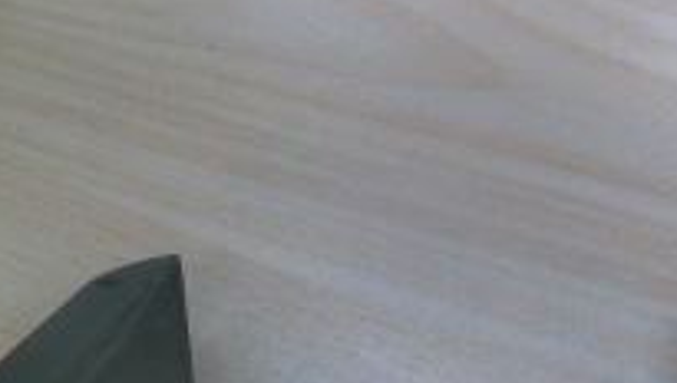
Need to know how much deeper the spot at pixel (629, 18) is than the spot at pixel (219, 361). (Unit: millimeters) -> 29 millimeters.
Need to know how much deeper the spot at pixel (170, 219) is than the spot at pixel (150, 288). (Unit: millimeters) -> 56 millimeters.
Need to know how much deeper the spot at pixel (579, 104) is than the spot at pixel (642, 312). (Unit: millimeters) -> 24 millimeters.
Please report the distance between the lens and the spot at pixel (533, 173). (Unit: millimeters) -> 139 millimeters.
